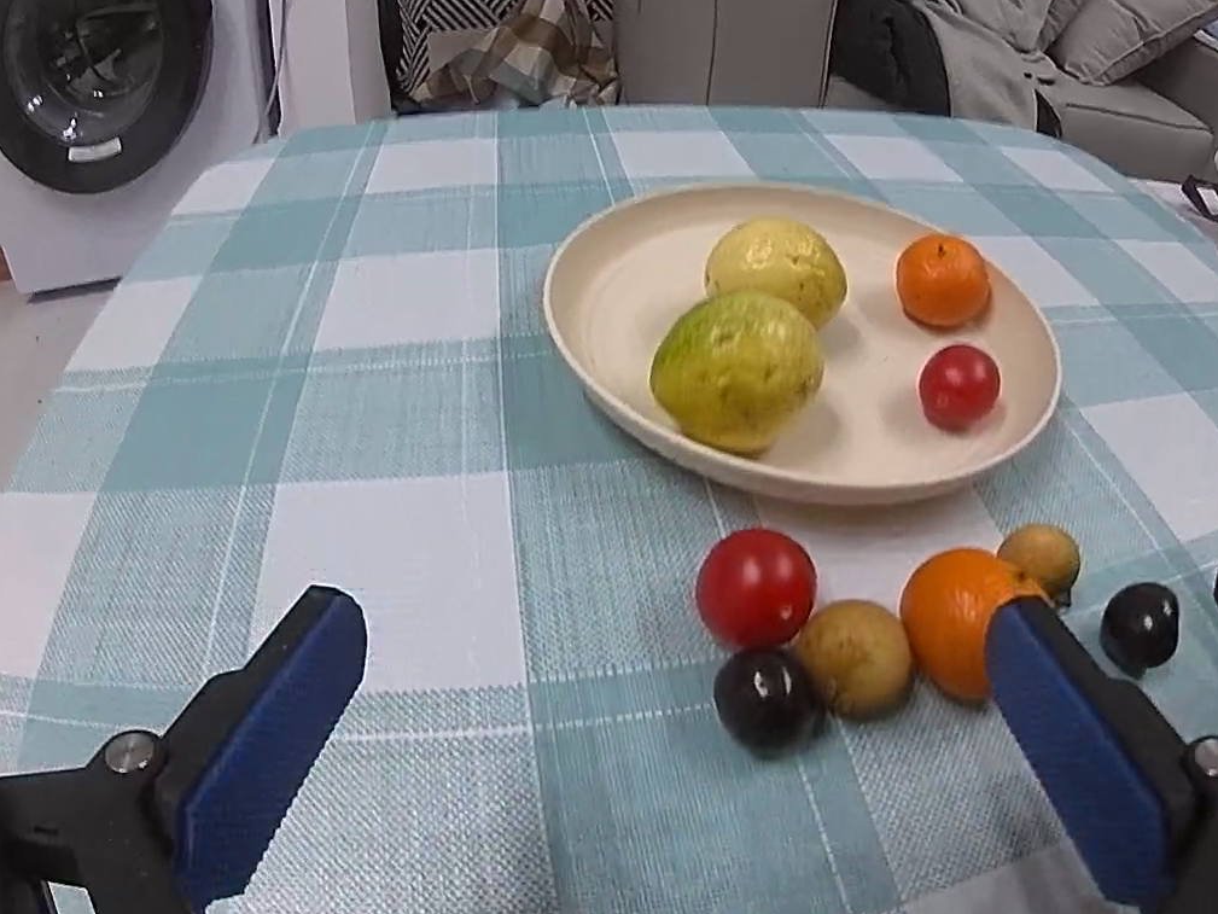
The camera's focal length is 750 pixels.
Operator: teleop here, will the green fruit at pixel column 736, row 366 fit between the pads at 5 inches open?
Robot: Yes
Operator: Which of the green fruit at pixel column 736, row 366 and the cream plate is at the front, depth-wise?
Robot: The green fruit
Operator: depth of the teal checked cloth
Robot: 5.1 inches
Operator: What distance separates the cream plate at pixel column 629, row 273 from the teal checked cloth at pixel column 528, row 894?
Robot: 9.2 inches
